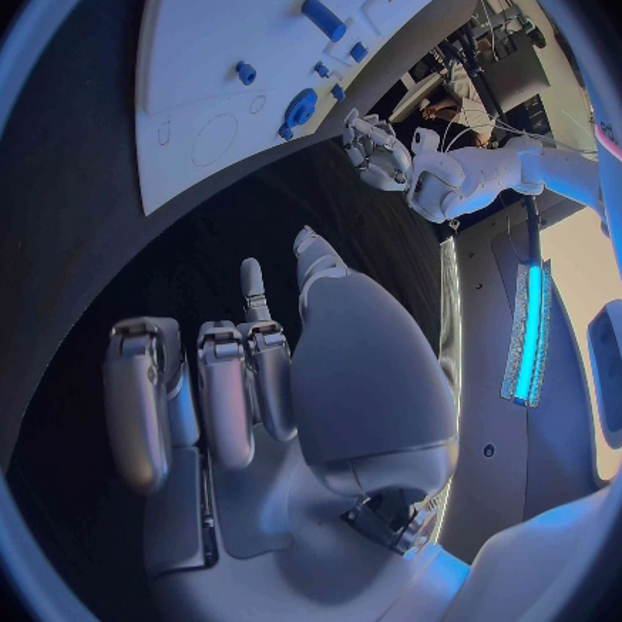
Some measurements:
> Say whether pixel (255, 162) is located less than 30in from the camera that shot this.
yes
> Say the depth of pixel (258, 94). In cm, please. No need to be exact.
approx. 15cm
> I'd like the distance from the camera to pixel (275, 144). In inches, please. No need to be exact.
approx. 11in
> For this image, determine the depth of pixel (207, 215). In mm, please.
approx. 286mm
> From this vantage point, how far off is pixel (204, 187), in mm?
approx. 253mm
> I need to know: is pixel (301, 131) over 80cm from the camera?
no
